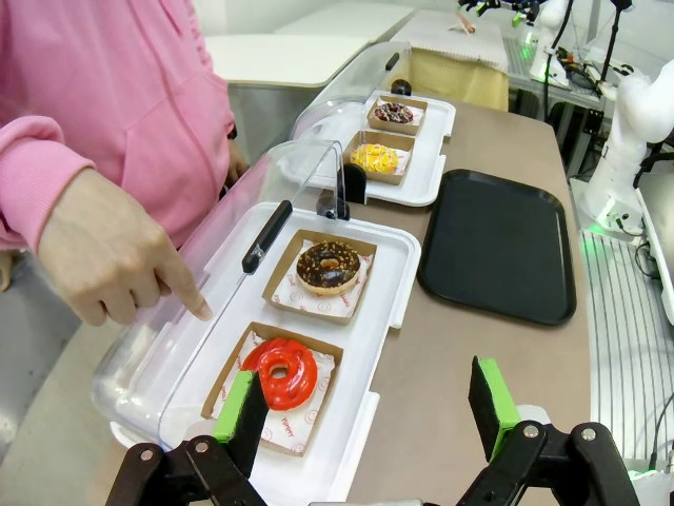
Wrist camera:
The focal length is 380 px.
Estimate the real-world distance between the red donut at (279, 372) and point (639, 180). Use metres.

That's roughly 1.096 metres.

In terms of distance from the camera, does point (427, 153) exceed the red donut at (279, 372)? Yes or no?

yes

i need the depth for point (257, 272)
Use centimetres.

Its depth is about 58.8 centimetres.

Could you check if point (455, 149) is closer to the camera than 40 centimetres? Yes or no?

no

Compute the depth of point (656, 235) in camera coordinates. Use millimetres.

I'd say 713 millimetres.

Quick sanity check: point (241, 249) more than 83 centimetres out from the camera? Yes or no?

no

